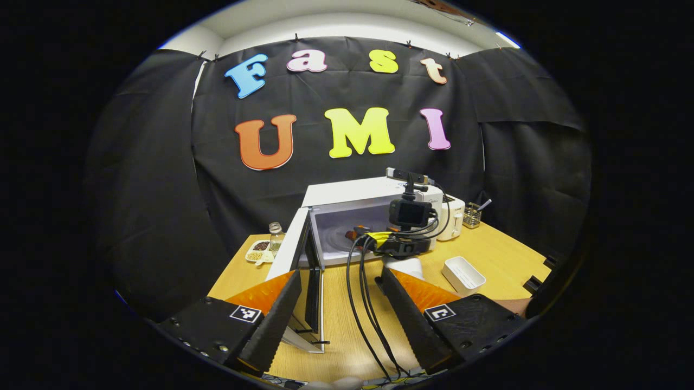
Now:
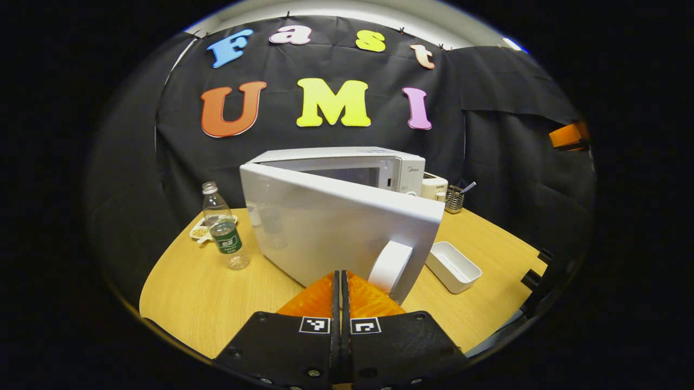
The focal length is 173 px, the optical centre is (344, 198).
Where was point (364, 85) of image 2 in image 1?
[385, 112]
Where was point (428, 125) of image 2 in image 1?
[447, 145]
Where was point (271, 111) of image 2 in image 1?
[304, 143]
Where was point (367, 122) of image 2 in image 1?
[392, 149]
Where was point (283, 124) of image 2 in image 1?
[317, 156]
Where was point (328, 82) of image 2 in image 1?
[351, 111]
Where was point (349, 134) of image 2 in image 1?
[376, 161]
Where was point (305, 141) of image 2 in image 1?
[338, 171]
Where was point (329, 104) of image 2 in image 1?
[356, 134]
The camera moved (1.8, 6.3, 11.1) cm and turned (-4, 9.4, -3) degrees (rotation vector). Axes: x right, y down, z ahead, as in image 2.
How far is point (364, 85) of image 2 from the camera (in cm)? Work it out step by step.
In image 1: (385, 112)
Lens distortion: too large to triangulate
Depth: about 69.8 cm
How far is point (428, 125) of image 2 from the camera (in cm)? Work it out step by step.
In image 1: (447, 145)
Lens distortion: too large to triangulate
Depth: about 82.9 cm
